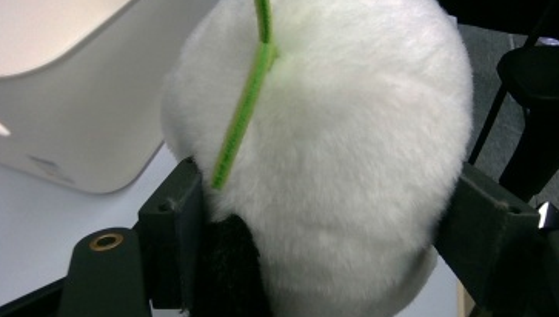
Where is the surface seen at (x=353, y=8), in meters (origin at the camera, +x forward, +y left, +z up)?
(0.072, -0.016, 0.033)

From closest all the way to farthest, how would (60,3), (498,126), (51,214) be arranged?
(51,214) < (60,3) < (498,126)

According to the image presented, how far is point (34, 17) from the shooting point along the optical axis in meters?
0.355

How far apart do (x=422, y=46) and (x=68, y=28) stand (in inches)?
17.14

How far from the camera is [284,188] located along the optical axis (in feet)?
0.251

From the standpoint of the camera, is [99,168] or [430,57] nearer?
[430,57]

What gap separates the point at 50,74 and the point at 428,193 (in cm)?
20.1

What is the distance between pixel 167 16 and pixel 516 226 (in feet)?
0.898

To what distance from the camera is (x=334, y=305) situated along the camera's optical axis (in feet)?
0.257

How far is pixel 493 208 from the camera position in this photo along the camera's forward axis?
7.0 cm

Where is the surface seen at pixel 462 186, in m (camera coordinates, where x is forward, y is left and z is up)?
(0.078, -0.044, -0.007)

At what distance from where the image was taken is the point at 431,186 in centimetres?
7.4

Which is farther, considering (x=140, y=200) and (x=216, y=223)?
(x=140, y=200)

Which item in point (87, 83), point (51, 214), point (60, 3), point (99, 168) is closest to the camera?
point (87, 83)

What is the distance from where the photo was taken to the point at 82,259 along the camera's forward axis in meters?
0.063

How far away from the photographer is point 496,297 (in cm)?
7.2

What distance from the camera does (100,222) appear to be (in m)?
0.288

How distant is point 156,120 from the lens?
12.03 inches

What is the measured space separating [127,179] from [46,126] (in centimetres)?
9.4

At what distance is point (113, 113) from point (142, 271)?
0.215 metres

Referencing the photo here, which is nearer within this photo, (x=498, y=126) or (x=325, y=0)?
(x=325, y=0)

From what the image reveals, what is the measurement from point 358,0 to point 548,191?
1401 mm

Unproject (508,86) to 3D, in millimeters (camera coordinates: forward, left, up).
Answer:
(371, -264, 82)
